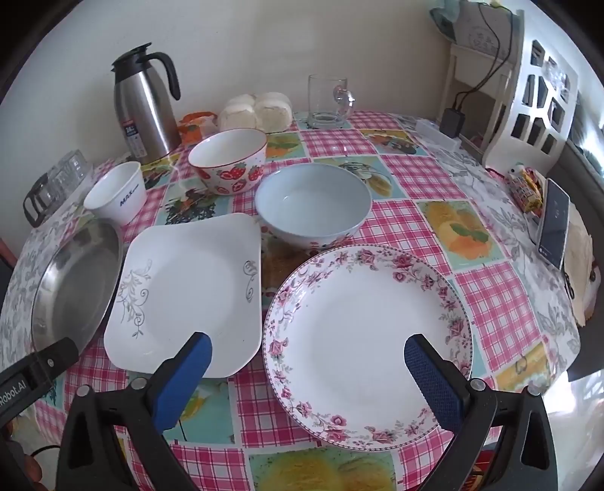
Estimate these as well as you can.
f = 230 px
distance from camera to the spot at pixel 300,115 (millimetres)	478
which nearer the spot at pixel 270,228 or the table at 433,178	spot at pixel 270,228
the spot at pixel 113,253 rearward offset from the spot at pixel 435,270 (millimetres)	46
depth reading for the spot at pixel 240,423 (millimetres)	152
depth at the spot at pixel 327,354 (millimetres)	184
